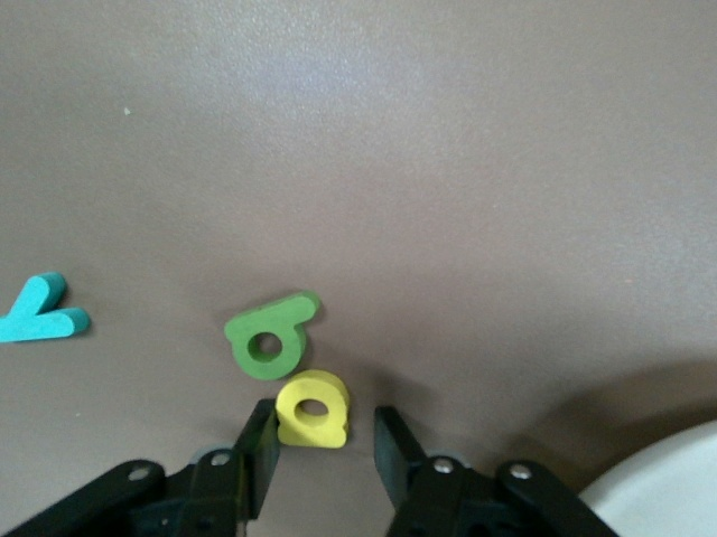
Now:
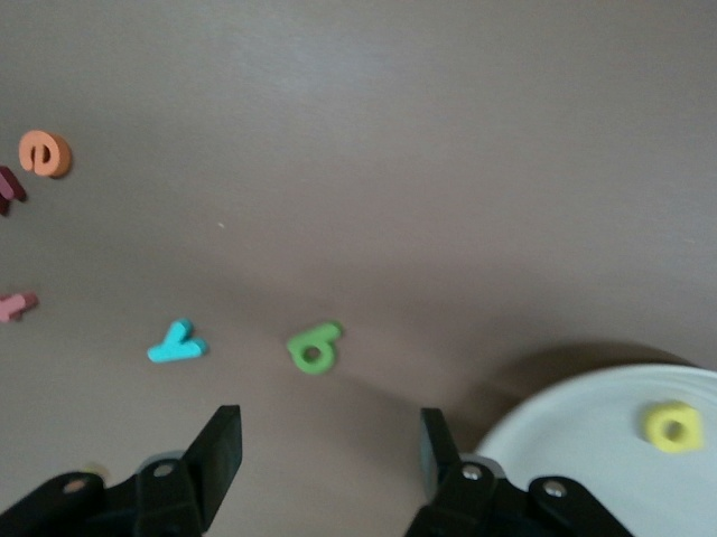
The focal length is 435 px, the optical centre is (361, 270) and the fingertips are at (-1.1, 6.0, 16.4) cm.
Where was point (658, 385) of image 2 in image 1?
out of view
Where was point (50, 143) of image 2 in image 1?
out of view
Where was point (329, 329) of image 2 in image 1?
[300, 305]
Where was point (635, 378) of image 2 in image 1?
out of view
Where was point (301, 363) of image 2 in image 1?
[247, 360]
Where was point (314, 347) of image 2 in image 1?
[270, 335]
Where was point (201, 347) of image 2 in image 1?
[76, 322]
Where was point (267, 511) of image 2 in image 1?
out of view
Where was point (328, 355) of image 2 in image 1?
[293, 348]
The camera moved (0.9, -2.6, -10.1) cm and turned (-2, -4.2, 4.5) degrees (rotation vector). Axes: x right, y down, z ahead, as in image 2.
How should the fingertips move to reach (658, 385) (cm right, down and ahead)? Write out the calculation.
Same point in image 1: out of view, so can't triangulate
Depth ~ 22.5 cm
Right of the camera ~ 15.6 cm
Down from the camera ~ 6.0 cm
From the fingertips = (right, down, depth) - fingertips = (15.6, 6.0, 22.5) - (-1.1, 6.0, 16.4) = (16.7, 0.0, 6.1) cm
Is that point where the fingertips would close? no
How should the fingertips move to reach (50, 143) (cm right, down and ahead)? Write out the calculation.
Same point in image 1: out of view, so can't triangulate
Depth ~ 24.7 cm
Right of the camera ~ -17.9 cm
Down from the camera ~ -7.3 cm
From the fingertips = (right, down, depth) - fingertips = (-17.9, -7.3, 24.7) - (-1.1, 6.0, 16.4) = (-16.8, -13.3, 8.3) cm
Is that point where the fingertips would close? no
